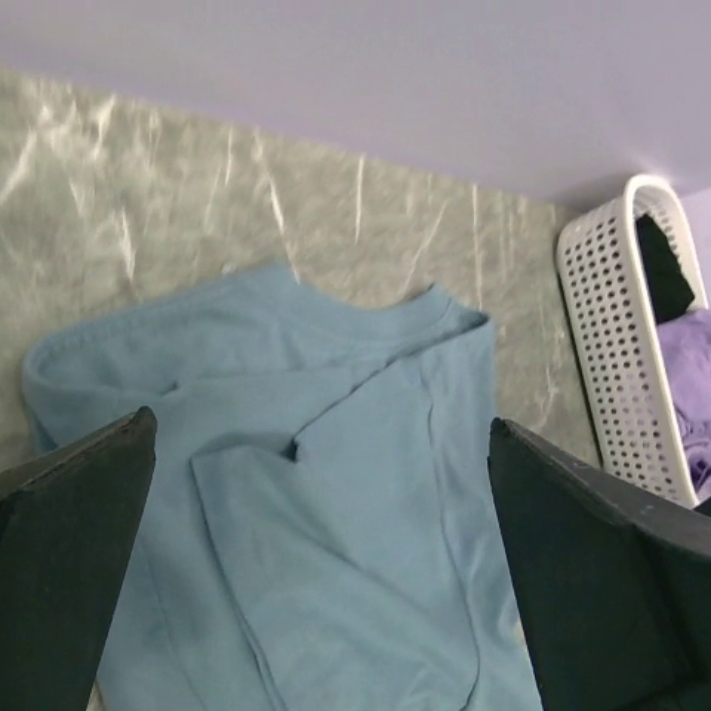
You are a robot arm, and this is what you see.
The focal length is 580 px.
Right now, the teal cloth at (x=317, y=569) is 7.5 inches from the gripper tips.
